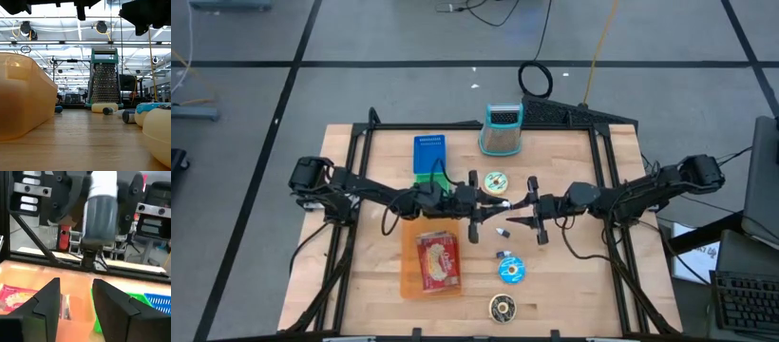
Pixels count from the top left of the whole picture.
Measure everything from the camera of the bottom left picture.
Q1. Which is farther away in this picture, pixel (x=5, y=271) or pixel (x=23, y=182)?
(A) pixel (x=5, y=271) (B) pixel (x=23, y=182)
A1. A

Q2. What's the camera's distance to pixel (x=107, y=293)?
(A) 0.08 meters (B) 0.18 meters
A2. A

Q3. Where along the depth axis is pixel (x=55, y=185), counting from the camera?
(A) 0.15 meters (B) 0.29 meters (C) 0.08 meters
A3. A

Q4. is the camera less than 0.3 meters away from pixel (x=158, y=286)
(A) No (B) Yes
A4. A

Q5. Guess how far pixel (x=46, y=191) is from the lens.
(A) 0.08 meters (B) 0.17 meters (C) 0.04 meters
A5. B

Q6. Depth to pixel (x=23, y=320), please.
(A) 0.07 meters (B) 0.03 meters
A6. B

